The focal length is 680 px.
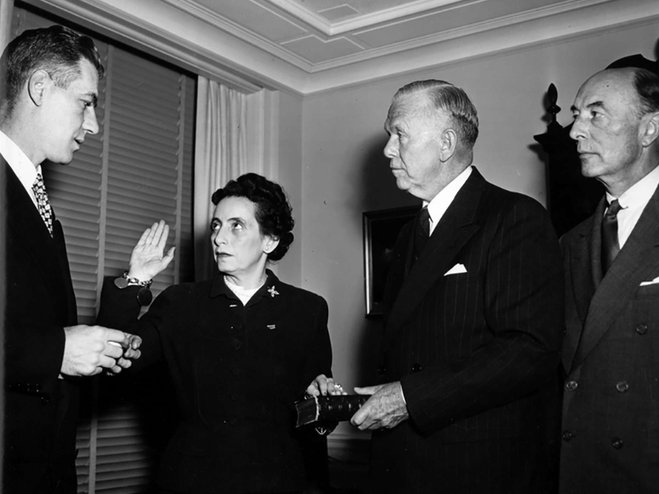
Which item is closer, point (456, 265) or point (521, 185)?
point (456, 265)

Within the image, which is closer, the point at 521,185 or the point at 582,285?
the point at 582,285

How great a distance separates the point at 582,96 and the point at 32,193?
207cm

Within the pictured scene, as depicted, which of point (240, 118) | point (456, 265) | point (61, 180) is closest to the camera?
point (456, 265)

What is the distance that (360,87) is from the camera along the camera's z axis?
606cm

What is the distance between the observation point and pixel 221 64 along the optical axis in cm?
541

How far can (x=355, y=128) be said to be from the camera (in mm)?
6036

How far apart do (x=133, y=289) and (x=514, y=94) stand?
3743mm

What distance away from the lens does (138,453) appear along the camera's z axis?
501 cm

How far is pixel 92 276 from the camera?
4837 mm

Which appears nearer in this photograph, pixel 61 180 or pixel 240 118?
pixel 61 180

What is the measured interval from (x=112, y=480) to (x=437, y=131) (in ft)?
12.2

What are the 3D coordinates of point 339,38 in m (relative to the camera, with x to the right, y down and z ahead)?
(0.08, -1.67, 5.47)

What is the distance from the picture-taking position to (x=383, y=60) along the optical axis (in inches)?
228

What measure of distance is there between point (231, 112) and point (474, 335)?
13.5 ft

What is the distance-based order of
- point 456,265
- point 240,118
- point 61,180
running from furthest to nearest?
point 240,118
point 61,180
point 456,265

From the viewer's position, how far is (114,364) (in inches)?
82.5

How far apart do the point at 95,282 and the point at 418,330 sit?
328 centimetres

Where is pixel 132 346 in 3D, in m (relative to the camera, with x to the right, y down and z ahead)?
(-0.67, 0.34, 2.32)

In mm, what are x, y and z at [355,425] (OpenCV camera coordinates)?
(77, 528, 2016)

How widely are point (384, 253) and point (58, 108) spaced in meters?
3.80

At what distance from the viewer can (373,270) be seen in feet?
18.7

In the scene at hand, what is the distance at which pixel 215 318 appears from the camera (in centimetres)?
286
